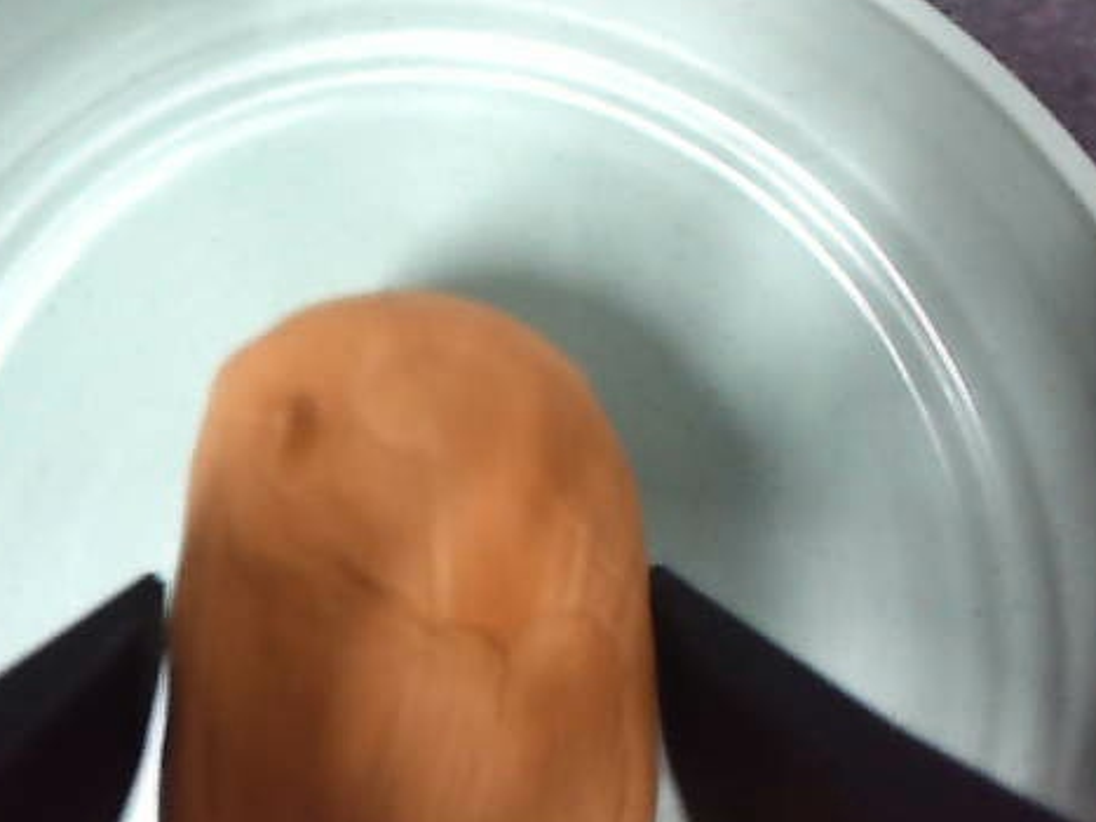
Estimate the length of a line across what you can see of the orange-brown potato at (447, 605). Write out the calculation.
Physical size: about 4.4 cm
Opposite edges: (174, 605), (646, 605)
Size in pixels = 646 - 174 = 472 px
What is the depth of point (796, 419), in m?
0.134
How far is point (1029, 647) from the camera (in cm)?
12.4
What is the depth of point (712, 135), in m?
0.134
